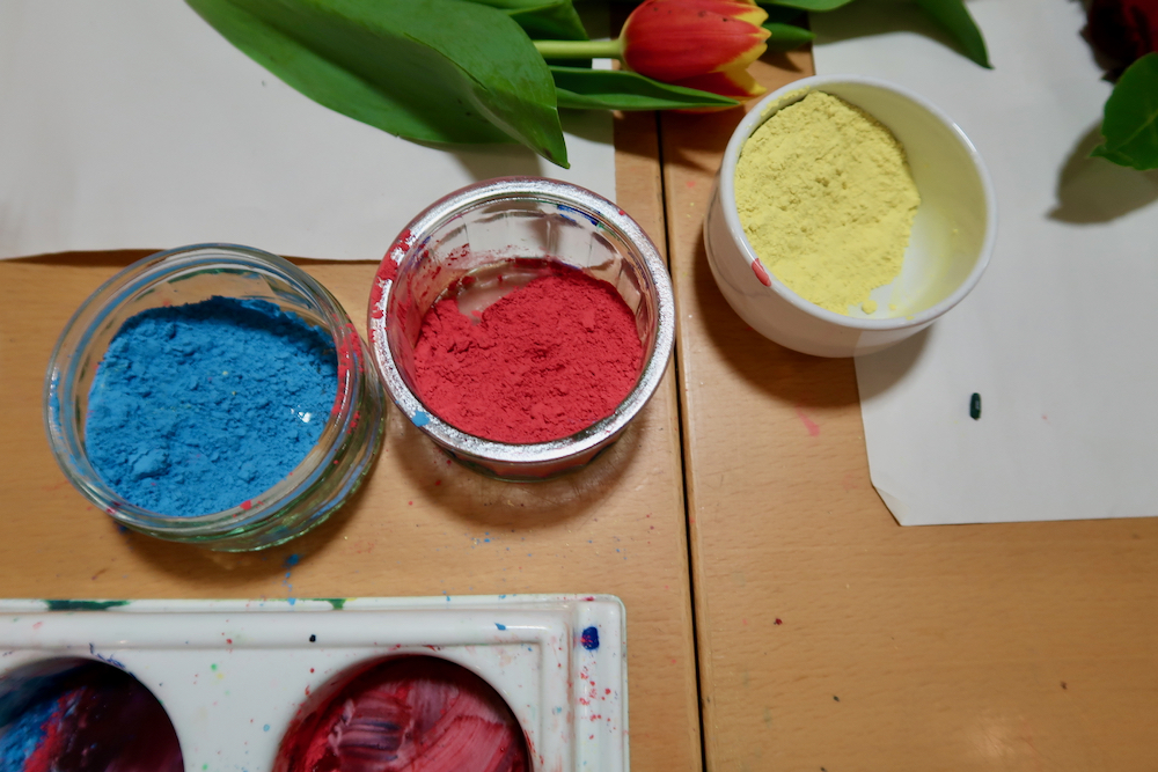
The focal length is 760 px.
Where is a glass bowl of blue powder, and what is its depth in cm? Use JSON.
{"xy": [213, 399], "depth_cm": 20.2}
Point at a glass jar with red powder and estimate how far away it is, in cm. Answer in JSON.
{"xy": [522, 325], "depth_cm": 20.9}
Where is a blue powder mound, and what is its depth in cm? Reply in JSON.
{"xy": [207, 404], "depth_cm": 20.2}
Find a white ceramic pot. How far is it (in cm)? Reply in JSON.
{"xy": [926, 254], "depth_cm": 22.2}
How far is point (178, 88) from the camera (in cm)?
22.6
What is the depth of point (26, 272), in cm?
21.7
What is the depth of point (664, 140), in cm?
23.7
